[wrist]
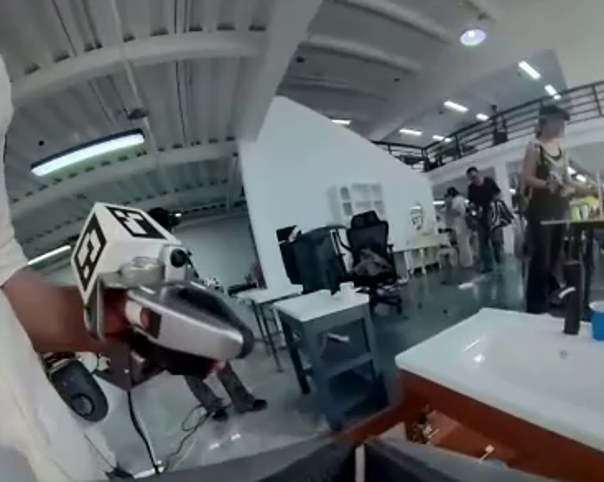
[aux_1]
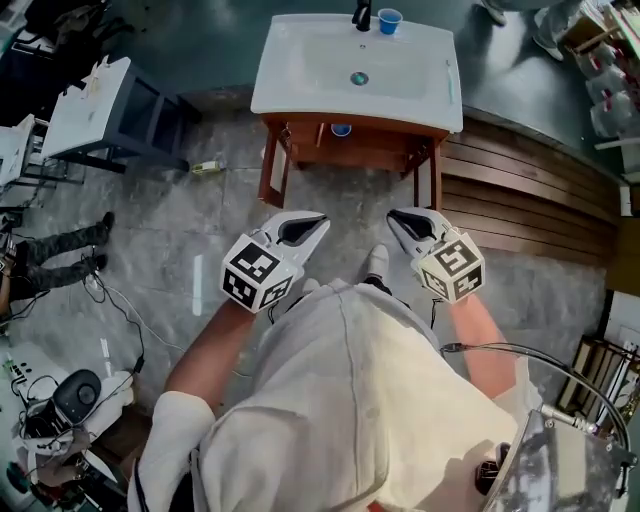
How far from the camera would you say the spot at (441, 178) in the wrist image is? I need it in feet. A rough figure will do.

17 feet.

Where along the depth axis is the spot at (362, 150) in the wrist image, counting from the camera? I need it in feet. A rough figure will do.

15 feet.

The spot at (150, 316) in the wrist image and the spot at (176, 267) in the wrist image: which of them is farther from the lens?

The spot at (176, 267) in the wrist image.

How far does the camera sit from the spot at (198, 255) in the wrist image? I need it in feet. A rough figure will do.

16 feet.

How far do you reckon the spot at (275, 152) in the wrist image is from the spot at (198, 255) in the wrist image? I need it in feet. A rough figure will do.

8 feet.

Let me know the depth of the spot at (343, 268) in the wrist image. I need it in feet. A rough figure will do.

9 feet.

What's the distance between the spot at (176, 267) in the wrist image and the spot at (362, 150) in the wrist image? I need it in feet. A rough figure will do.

16 feet.

